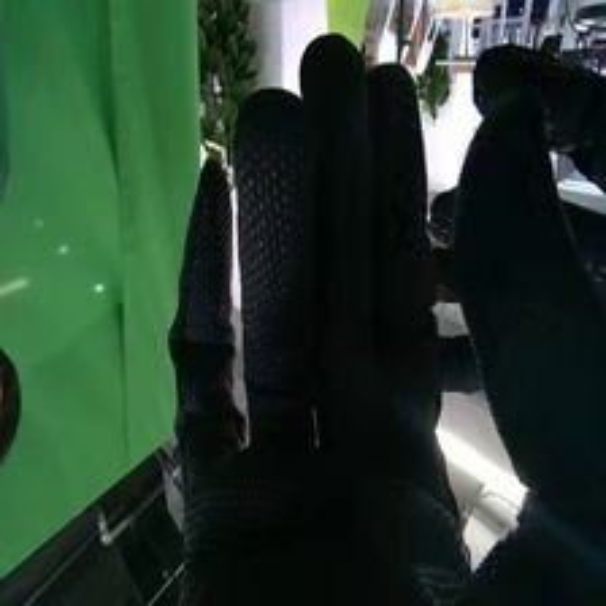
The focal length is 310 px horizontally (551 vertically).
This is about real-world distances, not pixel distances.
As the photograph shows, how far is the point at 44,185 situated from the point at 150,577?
67.47 inches

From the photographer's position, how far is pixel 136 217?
116.8cm

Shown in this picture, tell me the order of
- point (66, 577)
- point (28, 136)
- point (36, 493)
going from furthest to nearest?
1. point (66, 577)
2. point (36, 493)
3. point (28, 136)

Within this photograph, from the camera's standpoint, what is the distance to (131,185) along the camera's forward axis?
3.718 ft

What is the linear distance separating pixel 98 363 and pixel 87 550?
1414mm

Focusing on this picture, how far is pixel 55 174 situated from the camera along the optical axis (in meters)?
0.969

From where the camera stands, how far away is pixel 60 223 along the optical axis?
100.3cm

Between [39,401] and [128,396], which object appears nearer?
[39,401]

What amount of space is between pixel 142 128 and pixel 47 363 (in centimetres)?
56.7

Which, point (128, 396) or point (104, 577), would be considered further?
point (104, 577)

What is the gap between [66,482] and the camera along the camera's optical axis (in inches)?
45.54

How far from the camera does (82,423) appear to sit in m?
1.164

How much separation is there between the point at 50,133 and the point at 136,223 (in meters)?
0.298

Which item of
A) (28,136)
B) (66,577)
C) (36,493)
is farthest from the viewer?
(66,577)

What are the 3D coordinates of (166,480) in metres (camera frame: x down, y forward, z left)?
(0.833, 2.507, 1.151)

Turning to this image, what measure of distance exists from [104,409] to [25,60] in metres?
0.719

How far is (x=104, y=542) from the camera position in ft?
6.606

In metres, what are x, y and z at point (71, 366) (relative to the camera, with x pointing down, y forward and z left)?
(0.135, 1.105, 0.855)

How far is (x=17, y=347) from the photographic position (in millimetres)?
984

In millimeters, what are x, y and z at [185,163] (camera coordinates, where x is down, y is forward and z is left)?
(-320, 1262, 500)

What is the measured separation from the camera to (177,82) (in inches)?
46.52

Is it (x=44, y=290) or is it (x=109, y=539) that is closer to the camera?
(x=44, y=290)

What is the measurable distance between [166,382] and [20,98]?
76.6cm
